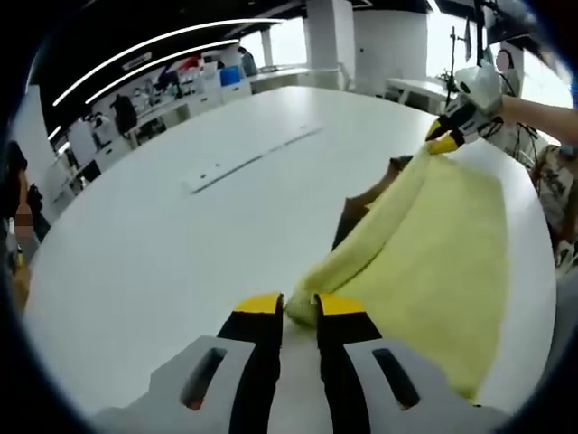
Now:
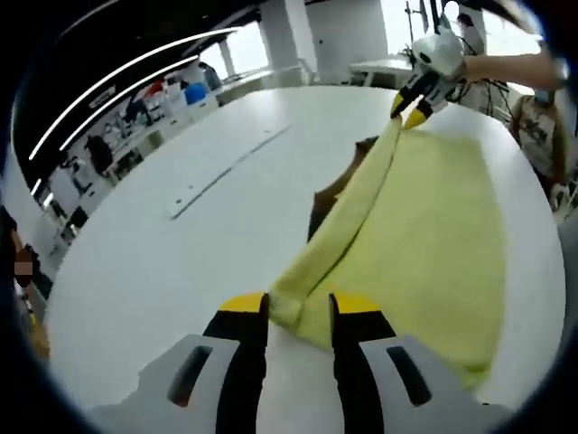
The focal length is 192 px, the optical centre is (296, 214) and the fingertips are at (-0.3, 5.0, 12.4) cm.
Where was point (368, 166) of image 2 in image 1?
[401, 184]
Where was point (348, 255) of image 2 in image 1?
[370, 266]
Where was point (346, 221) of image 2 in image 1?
[375, 232]
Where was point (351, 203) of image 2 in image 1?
[382, 217]
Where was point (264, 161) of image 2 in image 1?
[294, 157]
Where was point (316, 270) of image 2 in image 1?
[340, 275]
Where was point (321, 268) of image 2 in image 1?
[346, 273]
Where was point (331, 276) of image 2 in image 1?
[350, 282]
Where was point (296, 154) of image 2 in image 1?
[327, 156]
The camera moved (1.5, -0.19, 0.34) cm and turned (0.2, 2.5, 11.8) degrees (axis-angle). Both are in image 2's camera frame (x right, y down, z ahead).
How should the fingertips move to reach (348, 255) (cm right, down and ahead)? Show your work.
In image 1: (370, 266)
Lens distortion: too large to triangulate
Depth by eye ≈ 15.1 cm
Right of the camera = (x − centre x) × depth / focal length = (348 − 296) × 15.1 / 192 = 4.1 cm
Down from the camera = (y − centre y) × depth / focal length = (255 − 214) × 15.1 / 192 = 3.2 cm
From the fingertips = (right, down, depth) − fingertips = (4.1, 3.2, 15.1) − (-0.3, 5.0, 12.4) = (4.4, -1.8, 2.7) cm
Between the fingers? no
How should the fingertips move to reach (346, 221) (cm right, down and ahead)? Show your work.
In image 1: (375, 232)
Lens distortion: too large to triangulate
Depth by eye ≈ 16.3 cm
Right of the camera = (x − centre x) × depth / focal length = (346 − 296) × 16.3 / 192 = 4.2 cm
Down from the camera = (y − centre y) × depth / focal length = (221 − 214) × 16.3 / 192 = 0.6 cm
From the fingertips = (right, down, depth) − fingertips = (4.2, 0.6, 16.3) − (-0.3, 5.0, 12.4) = (4.5, -4.4, 3.9) cm
Between the fingers? no
